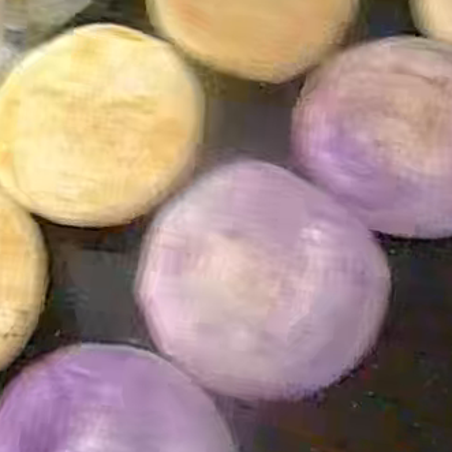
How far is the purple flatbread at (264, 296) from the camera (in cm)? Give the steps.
Edges: (135, 280), (391, 280)
True size ≈ 11.5 cm
Size in pixels = 391 - 135 = 256 px
Focal length ≈ 860 px
Depth = focal length * true size / size in pixels = 860 * 11.5 / 256 = 38.6 cm
